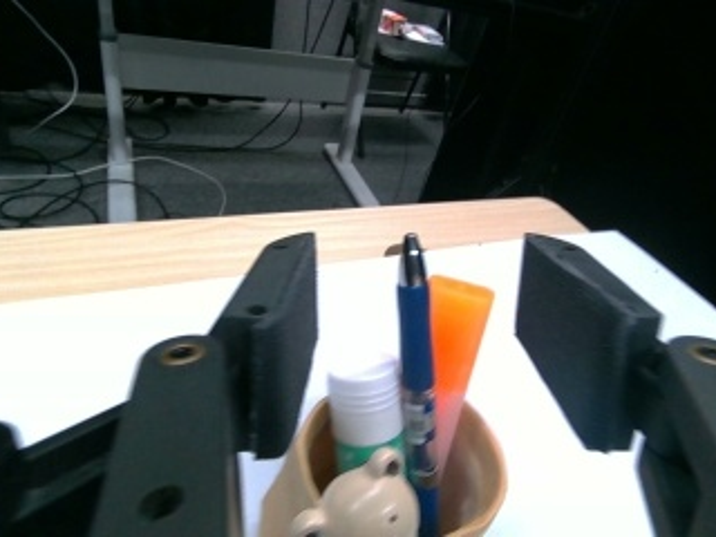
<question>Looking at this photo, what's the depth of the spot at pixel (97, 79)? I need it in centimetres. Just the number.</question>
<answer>170.4</answer>
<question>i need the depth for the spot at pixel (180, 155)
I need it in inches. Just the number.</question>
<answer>64.8</answer>
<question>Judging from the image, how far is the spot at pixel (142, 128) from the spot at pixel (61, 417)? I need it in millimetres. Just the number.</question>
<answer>1699</answer>
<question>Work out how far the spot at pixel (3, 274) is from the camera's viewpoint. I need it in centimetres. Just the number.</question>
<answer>32.3</answer>
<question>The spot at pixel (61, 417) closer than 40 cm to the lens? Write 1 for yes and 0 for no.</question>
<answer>1</answer>
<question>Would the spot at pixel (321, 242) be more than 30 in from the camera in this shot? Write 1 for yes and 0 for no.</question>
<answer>0</answer>
